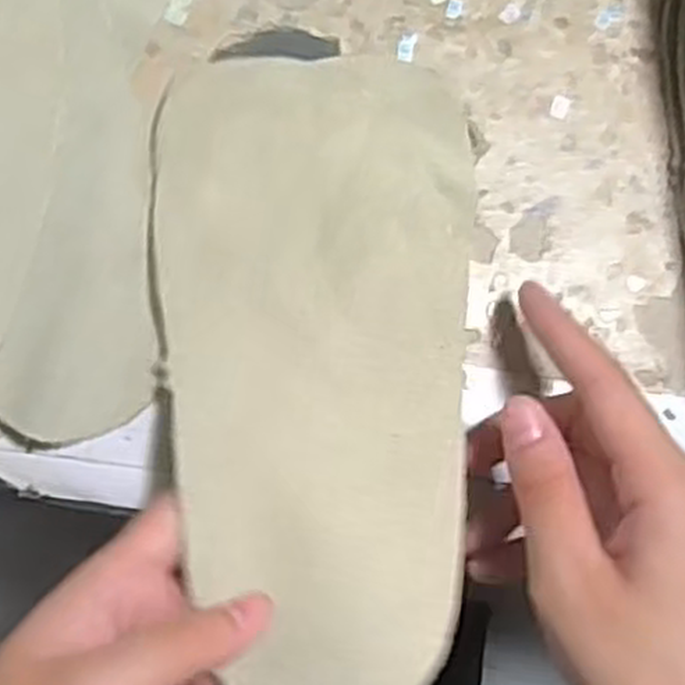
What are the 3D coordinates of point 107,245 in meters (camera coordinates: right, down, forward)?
(-0.071, -0.029, 0.310)

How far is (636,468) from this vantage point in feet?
0.890

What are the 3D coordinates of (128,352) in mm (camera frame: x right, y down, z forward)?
(-65, 4, 314)

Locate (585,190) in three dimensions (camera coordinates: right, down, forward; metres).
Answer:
(0.083, -0.052, 0.338)

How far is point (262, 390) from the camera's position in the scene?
303 mm

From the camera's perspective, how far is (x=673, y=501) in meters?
0.263

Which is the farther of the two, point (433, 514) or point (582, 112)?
point (582, 112)

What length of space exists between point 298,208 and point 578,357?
99mm

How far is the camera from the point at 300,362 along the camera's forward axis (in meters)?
0.308

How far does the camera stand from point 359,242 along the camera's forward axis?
32.0 centimetres

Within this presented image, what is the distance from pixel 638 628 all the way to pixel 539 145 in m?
0.166

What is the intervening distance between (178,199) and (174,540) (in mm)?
106

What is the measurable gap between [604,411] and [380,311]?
3.09 inches

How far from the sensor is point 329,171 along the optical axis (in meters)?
0.321

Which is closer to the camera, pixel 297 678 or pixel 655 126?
pixel 297 678

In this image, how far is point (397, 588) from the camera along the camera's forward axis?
0.920 feet

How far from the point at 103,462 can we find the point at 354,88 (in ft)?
0.471

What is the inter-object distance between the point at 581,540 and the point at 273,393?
101mm

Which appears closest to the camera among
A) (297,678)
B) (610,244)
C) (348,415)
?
(297,678)

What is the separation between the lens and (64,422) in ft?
1.011

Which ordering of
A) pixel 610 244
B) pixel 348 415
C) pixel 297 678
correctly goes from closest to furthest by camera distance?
1. pixel 297 678
2. pixel 348 415
3. pixel 610 244

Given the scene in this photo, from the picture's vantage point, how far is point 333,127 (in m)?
0.323
